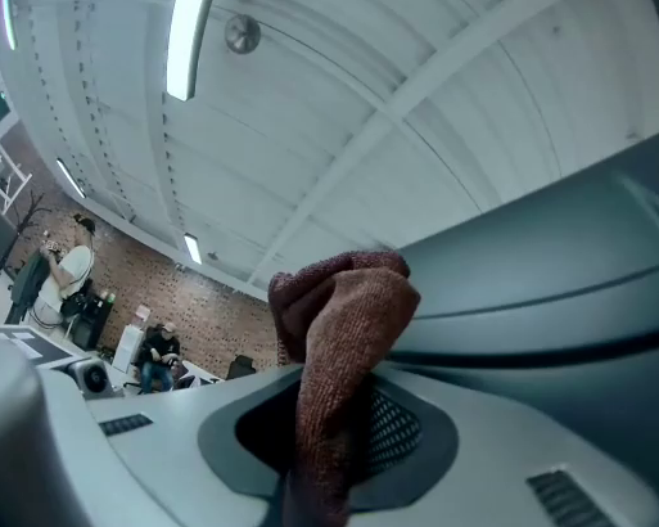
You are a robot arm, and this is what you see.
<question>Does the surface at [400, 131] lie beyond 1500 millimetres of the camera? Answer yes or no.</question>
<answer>no</answer>
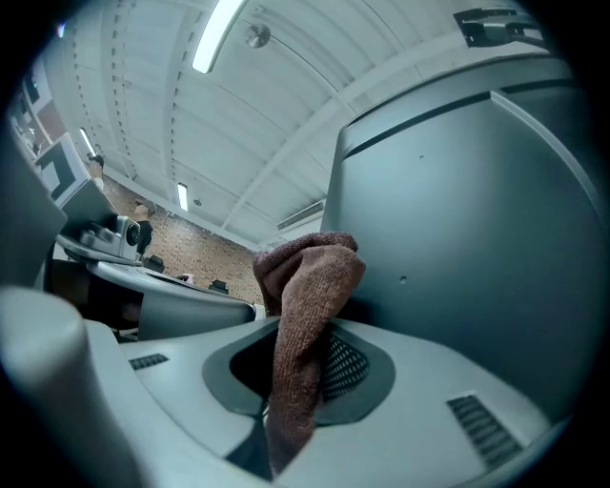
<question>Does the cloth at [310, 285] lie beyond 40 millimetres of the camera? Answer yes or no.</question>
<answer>yes</answer>
